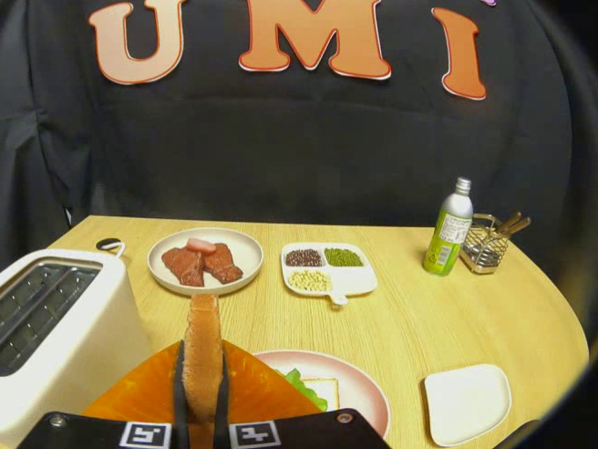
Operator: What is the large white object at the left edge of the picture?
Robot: A toaster
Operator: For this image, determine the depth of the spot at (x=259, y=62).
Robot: ~626 mm
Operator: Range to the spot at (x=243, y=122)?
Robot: ~707 mm
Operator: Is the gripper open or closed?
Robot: The gripper is closed around a brown, bread-like piece.
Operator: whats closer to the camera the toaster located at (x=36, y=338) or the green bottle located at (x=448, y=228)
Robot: the toaster
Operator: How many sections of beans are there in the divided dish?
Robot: There are three sections of beans.
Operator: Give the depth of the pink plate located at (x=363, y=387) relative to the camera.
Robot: ~274 mm
